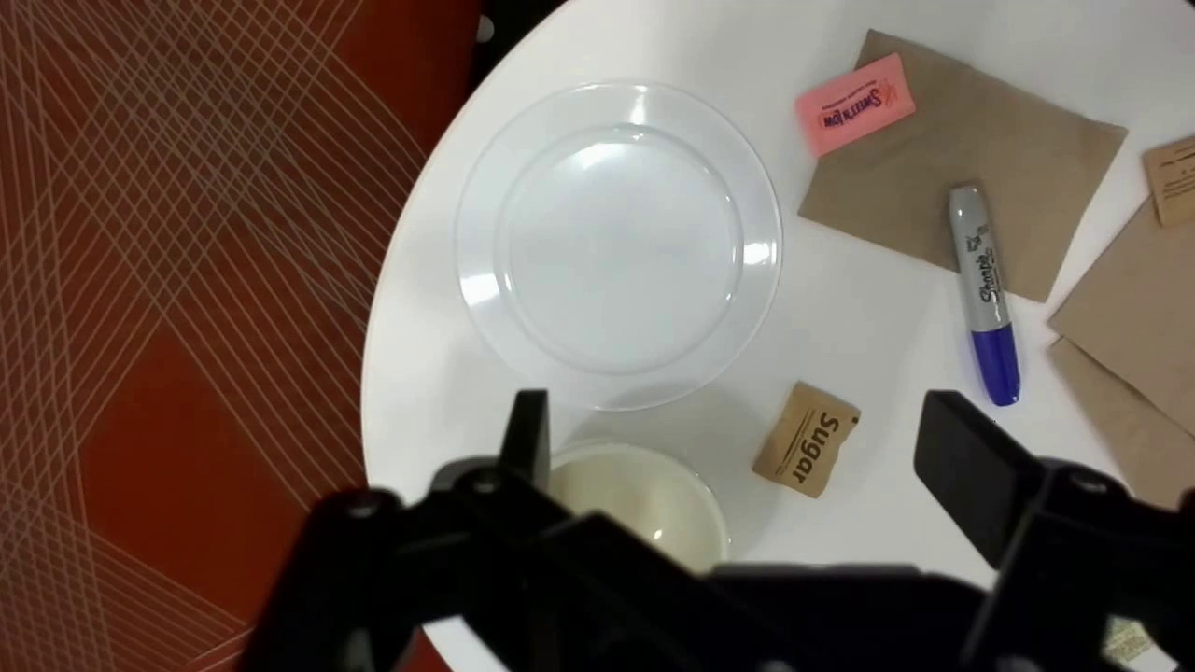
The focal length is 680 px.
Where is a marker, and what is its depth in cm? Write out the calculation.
Position in the image: (990, 323)
Edge pixels: (960, 186), (1006, 405)
Size in the image = sqrt((1006 - 960)^2 + (405 - 186)^2) = 224 px
Physical size ≈ 13.6 cm
Distance from the camera = focal length * physical size / size in the image = 680 * 13.6 / 224 = 41.3 cm
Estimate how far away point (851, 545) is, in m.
0.448
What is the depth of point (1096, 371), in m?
0.431
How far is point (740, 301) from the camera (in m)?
0.406
